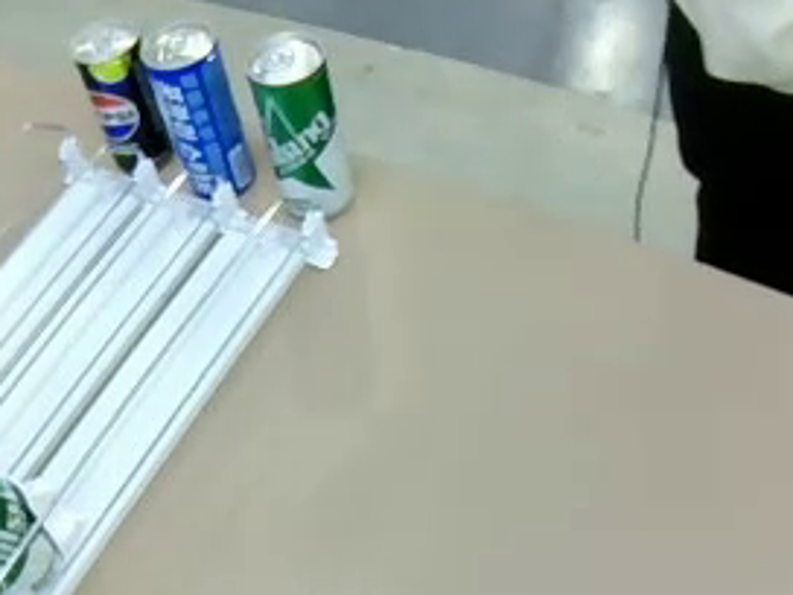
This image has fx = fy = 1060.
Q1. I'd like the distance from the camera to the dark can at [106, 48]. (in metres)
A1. 0.713 metres

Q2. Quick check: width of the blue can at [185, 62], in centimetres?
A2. 5.0 centimetres

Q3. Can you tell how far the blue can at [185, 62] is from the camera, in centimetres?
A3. 66.3 centimetres

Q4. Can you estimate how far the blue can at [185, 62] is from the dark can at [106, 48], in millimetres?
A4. 86 millimetres

